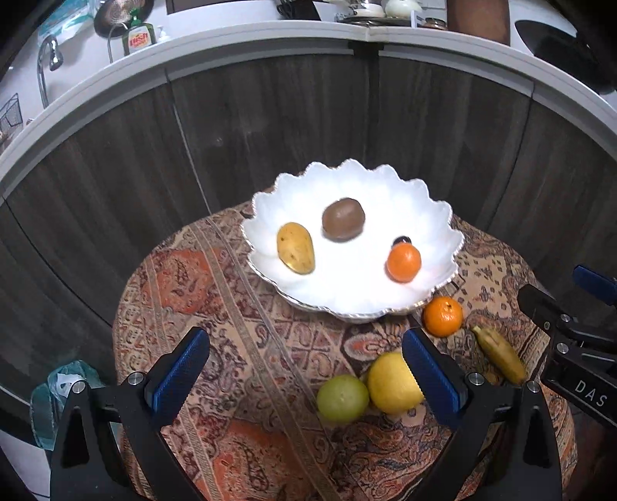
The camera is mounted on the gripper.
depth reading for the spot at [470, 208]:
40.4 cm
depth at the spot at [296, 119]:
43.9 cm
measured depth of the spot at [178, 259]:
34.7 cm
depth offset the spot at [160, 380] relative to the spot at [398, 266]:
-21.0 cm
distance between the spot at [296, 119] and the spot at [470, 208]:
41.4 cm
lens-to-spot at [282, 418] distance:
19.6 cm
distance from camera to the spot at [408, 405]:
16.5 cm
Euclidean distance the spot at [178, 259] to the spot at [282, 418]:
28.6 cm
